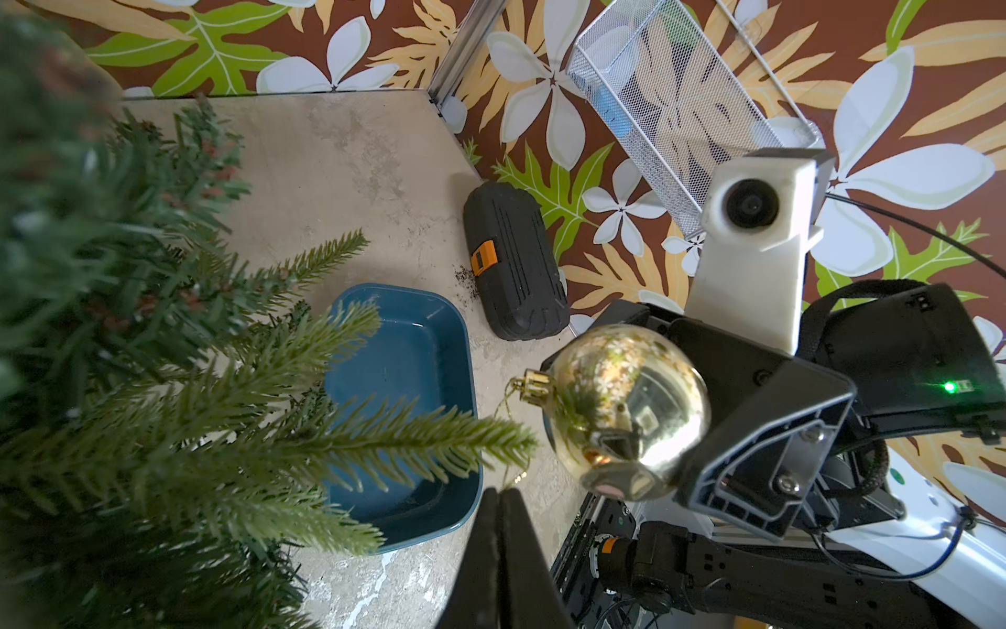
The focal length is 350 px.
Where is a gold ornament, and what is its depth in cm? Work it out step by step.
Location: (620, 396)
Edge pixels: (558, 457), (694, 368)
Apparent size = √((694 − 558)² + (457 − 368)²) = 163 px
Real size ≈ 5.3 cm
Distance = focal length × real size / apparent size = 350 × 5.3 / 163 = 11.4 cm
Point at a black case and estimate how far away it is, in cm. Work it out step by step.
Location: (518, 282)
Edge pixels: (490, 181), (534, 338)
Apparent size = √((534 − 490)² + (338 − 181)²) = 163 px
Real size ≈ 24.9 cm
Distance = focal length × real size / apparent size = 350 × 24.9 / 163 = 53.5 cm
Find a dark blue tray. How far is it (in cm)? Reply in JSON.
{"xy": [414, 361], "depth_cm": 45.7}
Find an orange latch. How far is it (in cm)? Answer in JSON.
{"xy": [483, 258], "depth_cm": 55.0}
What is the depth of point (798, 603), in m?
0.349
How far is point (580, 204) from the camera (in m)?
0.651
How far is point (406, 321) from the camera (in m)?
0.467
